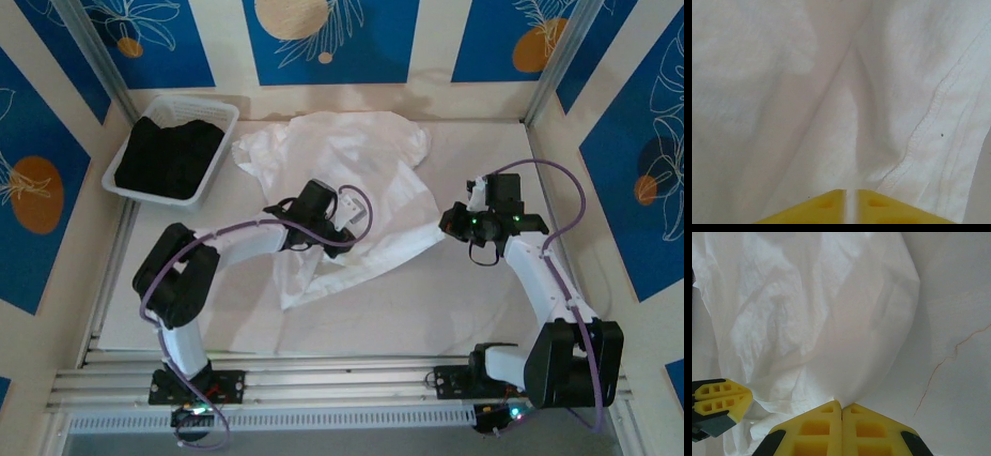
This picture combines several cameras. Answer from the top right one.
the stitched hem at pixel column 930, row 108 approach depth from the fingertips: 5.9 cm
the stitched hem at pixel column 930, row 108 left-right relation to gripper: right
